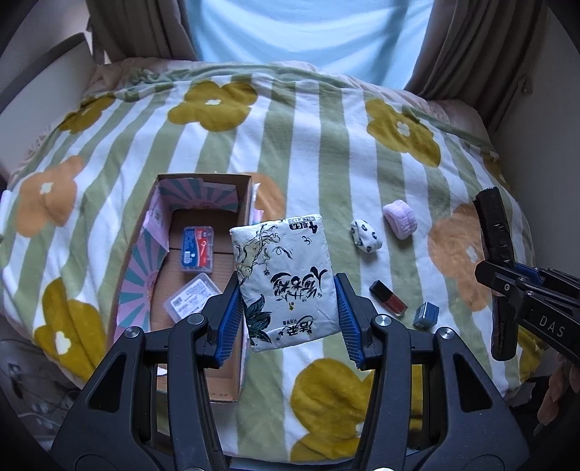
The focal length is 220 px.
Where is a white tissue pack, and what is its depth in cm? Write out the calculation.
Pixel: (282, 259)
Endpoints: (241, 290), (332, 274)
Span in the image = sqrt((332 - 241)^2 + (290 - 274)^2) = 92 px
True span ≈ 4.5 cm
Distance from the camera = focal length * true span / span in the image = 220 * 4.5 / 92 = 10.8 cm
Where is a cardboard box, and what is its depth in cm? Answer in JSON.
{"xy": [162, 218], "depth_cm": 35.2}
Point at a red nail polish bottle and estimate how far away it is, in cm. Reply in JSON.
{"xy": [389, 300], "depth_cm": 34.8}
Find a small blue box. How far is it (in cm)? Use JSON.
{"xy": [426, 316], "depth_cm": 32.0}
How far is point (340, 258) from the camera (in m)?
0.385
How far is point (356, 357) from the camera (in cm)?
7.2
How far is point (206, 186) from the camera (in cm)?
35.6
